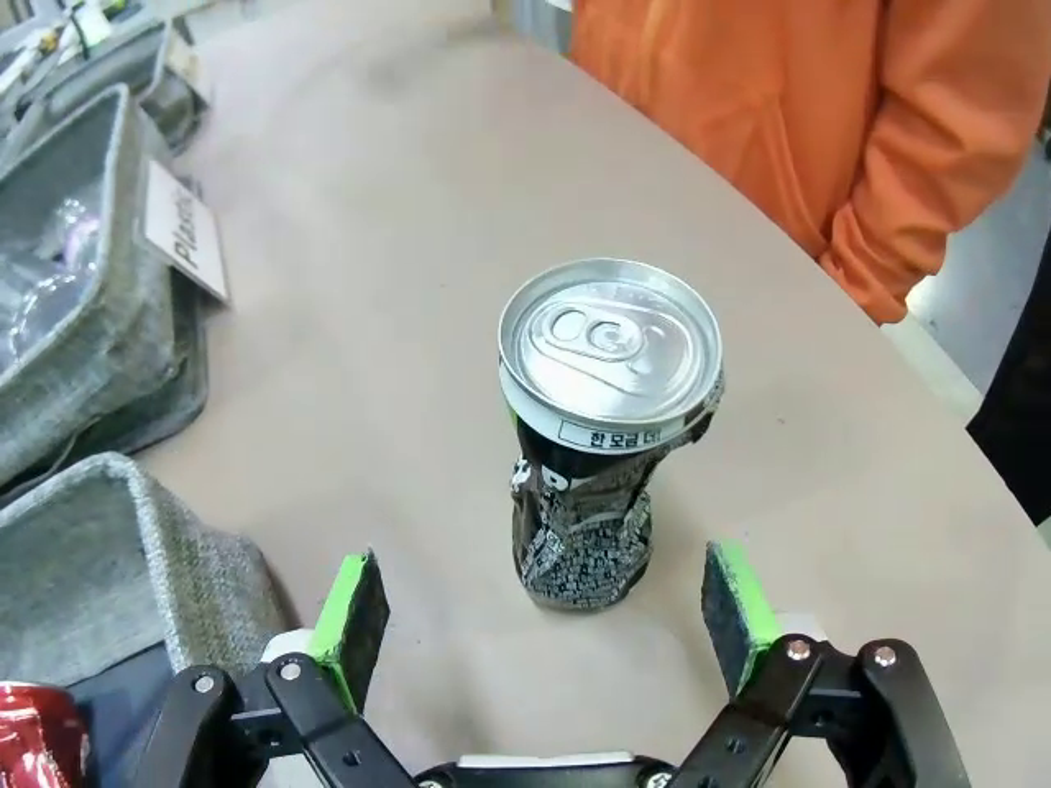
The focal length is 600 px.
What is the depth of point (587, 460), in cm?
13.3
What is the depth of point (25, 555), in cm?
19.3
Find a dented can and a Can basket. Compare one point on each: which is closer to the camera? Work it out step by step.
Dented can: at (611, 343), depth ≈ 14.0 cm
Can basket: at (110, 567), depth ≈ 22.4 cm
Compare the depths: 14.0 < 22.4
Closer to the camera: dented can
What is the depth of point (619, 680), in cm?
21.2
